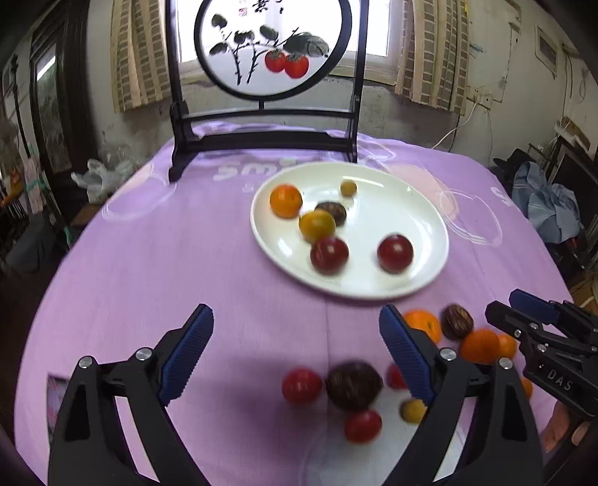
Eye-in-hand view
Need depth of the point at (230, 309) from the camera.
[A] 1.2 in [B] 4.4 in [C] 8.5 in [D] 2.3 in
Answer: C
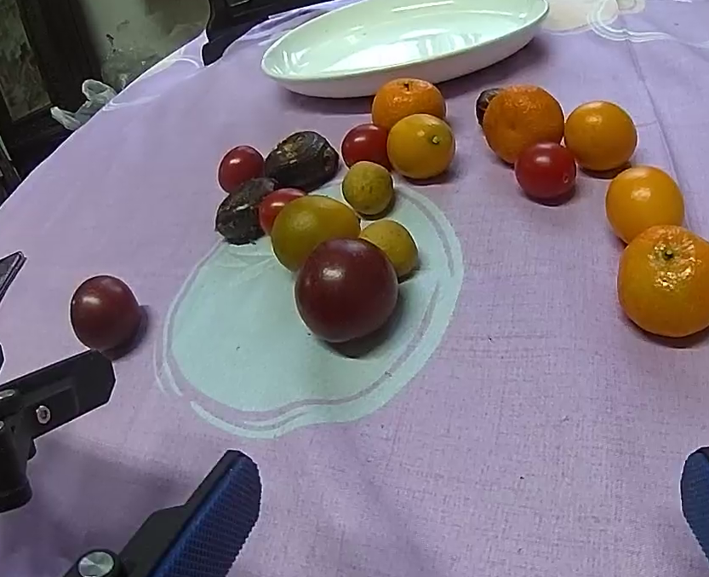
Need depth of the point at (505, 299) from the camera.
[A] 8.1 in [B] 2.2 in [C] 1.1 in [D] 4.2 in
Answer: A
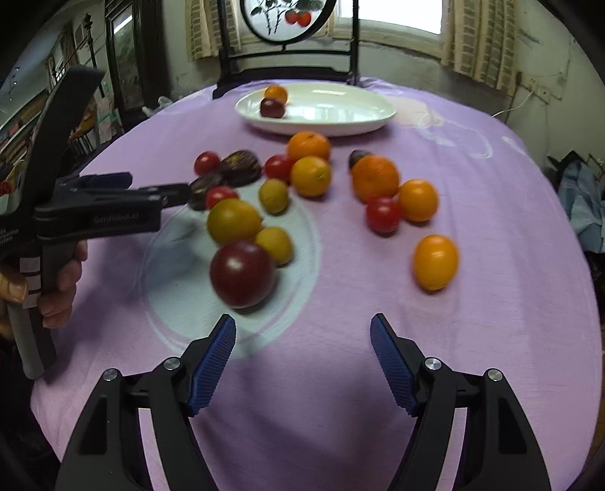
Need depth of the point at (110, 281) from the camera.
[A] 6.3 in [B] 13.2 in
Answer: A
